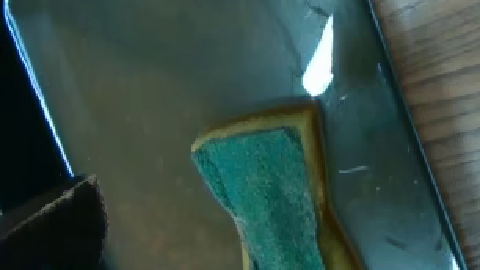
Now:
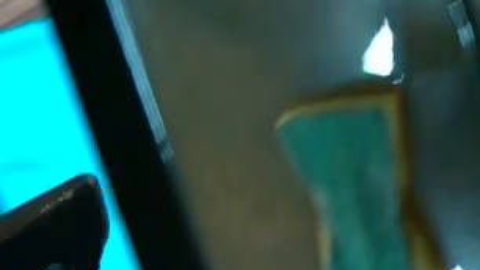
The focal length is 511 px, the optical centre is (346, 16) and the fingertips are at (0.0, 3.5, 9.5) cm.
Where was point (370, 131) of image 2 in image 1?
[284, 150]
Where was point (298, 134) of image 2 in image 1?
[214, 157]
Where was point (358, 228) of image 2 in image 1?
[276, 248]
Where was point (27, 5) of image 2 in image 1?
out of view
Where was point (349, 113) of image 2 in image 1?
[262, 134]
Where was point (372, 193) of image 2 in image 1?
[289, 212]
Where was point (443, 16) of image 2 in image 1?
[351, 33]
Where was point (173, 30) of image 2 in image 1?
[81, 59]
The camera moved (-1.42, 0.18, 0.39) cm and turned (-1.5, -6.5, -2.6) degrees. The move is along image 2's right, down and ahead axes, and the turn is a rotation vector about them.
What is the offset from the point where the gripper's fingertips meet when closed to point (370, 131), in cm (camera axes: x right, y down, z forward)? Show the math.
Same point in image 1: (284, 150)
Lens distortion: small
With the camera's turn undone = (284, 150) rotated by (1.5, 6.5, 2.6) degrees = (337, 133)
Parallax in x = 337 - 370 = -33 px
Pixels from centre = 337 - 346 = -9 px
Depth = (focal length * move right - pixels from centre * move ahead) / parallax = (511 * (-1.42) - (-9) * 0.39) / (-33) = (-725.62 - (-3.51)) / (-33) = -722.11 / (-33) = 21.9 cm
Right of the camera = (x - centre x) * depth / focal length = (370 - 346) * 21.9 / 511 = 1.0 cm
Down from the camera = (y - centre y) * depth / focal length = (131 - 16) * 21.9 / 511 = 4.9 cm
Offset = (right, down, depth) - fingertips = (1.0, 4.9, 21.9) - (0.0, 3.5, 9.5) = (1.0, 1.4, 12.4) cm
Between the fingers? no
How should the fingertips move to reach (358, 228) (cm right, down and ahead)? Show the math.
Same point in image 1: (276, 248)
Lens distortion: small
With the camera's turn undone = (276, 248) rotated by (1.5, 6.5, 2.6) degrees = (325, 228)
Parallax in x = 325 - 358 = -33 px
Pixels from centre = 325 - 346 = -21 px
Depth = (focal length * move right - pixels from centre * move ahead) / parallax = (511 * (-1.42) - (-21) * 0.39) / (-33) = (-725.62 - (-8.19)) / (-33) = -717.43 / (-33) = 21.7 cm
Right of the camera = (x - centre x) * depth / focal length = (358 - 346) * 21.7 / 511 = 0.5 cm
Down from the camera = (y - centre y) * depth / focal length = (228 - 16) * 21.7 / 511 = 9.0 cm
Offset = (right, down, depth) - fingertips = (0.5, 9.0, 21.7) - (0.0, 3.5, 9.5) = (0.5, 5.5, 12.2) cm
Between the fingers? no
